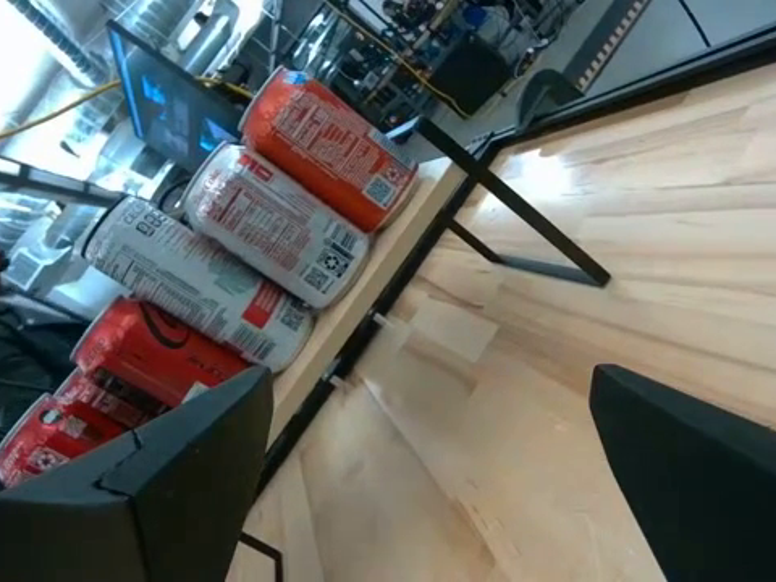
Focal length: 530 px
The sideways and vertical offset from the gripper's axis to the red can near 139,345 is 17.5 centimeters left and 9.7 centimeters down.
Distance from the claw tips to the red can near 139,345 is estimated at 29.4 centimeters.
